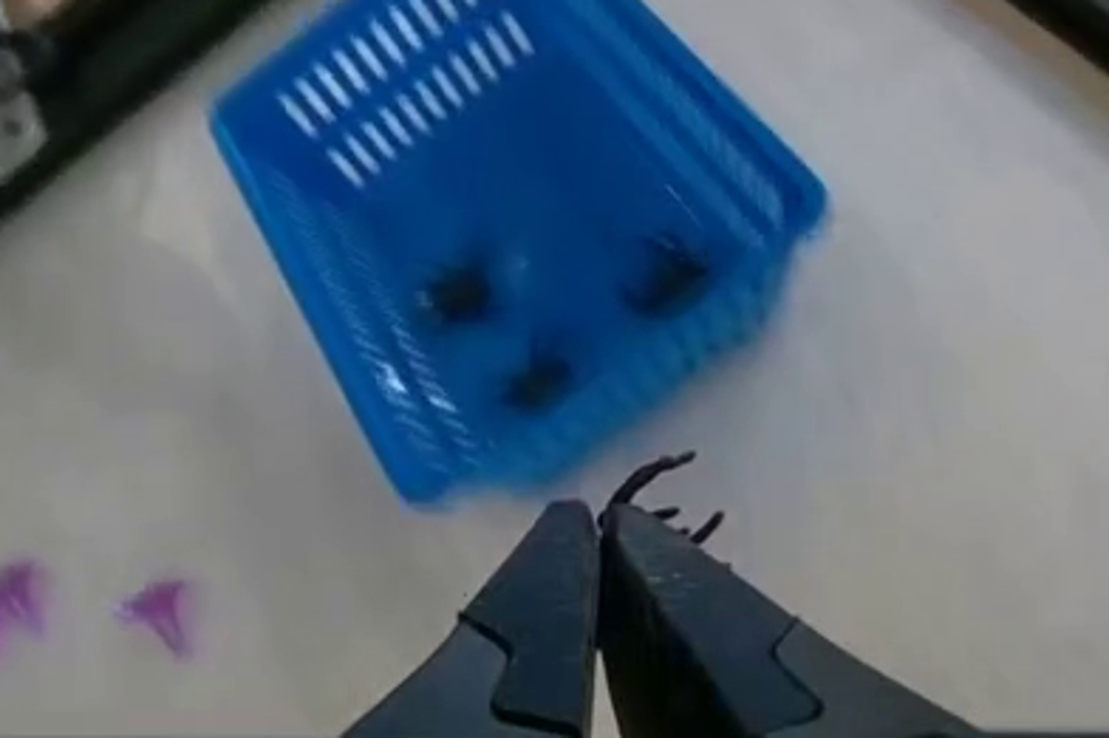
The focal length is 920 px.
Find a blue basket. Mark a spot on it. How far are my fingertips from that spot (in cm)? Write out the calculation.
Where the fingertips would meet: at (620, 557), depth ≈ 10.9 cm
Blue basket: at (521, 207), depth ≈ 28.3 cm
Ahead = object depth - fingertip depth = 28.3 - 10.9 = 17.4 cm
Right of the fingertips ≈ -1.3 cm
Down from the fingertips ≈ -7.8 cm
Distance = sqrt(ahead^2 + right^2 + down^2) = sqrt(17.4^2 + (-1.3)^2 + (-7.8)^2) = 19.1 cm
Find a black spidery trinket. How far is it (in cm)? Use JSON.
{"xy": [632, 482], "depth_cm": 24.3}
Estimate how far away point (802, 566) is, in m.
0.222
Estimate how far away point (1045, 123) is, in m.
0.238
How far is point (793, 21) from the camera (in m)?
0.277
